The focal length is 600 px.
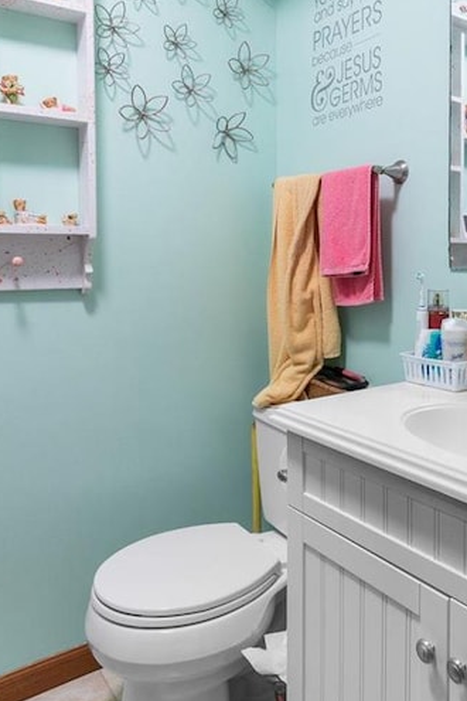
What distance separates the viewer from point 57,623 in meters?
1.83

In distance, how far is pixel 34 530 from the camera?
5.82 ft

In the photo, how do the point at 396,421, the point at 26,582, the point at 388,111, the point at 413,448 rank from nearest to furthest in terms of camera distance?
the point at 413,448
the point at 396,421
the point at 388,111
the point at 26,582

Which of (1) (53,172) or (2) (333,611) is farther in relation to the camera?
(1) (53,172)

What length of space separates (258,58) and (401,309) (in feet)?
3.24

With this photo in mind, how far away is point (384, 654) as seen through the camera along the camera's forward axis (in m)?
0.95

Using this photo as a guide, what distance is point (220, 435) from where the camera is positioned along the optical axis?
79.1 inches

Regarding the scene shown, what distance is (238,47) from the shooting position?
6.16 ft

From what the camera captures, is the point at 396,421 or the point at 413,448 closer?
the point at 413,448

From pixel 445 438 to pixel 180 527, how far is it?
1.11 metres

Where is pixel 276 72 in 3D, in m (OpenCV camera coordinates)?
(0.15, -0.92, 1.94)

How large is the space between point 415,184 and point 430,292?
0.92 feet

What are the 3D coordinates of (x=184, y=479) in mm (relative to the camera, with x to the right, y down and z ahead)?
(-140, 396, 1960)

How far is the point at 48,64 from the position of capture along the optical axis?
1.65 meters

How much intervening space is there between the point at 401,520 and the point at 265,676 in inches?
28.7

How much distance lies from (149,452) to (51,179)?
32.7 inches

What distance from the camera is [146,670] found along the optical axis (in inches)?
52.5

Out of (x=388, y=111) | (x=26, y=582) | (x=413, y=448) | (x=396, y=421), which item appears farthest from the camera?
(x=26, y=582)

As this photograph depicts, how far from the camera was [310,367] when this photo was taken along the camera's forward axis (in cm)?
171

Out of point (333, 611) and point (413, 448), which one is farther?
point (333, 611)

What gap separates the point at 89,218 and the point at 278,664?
1.18m

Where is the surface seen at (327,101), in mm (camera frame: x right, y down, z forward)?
(281, -739, 1722)

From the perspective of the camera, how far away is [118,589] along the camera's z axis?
142 cm
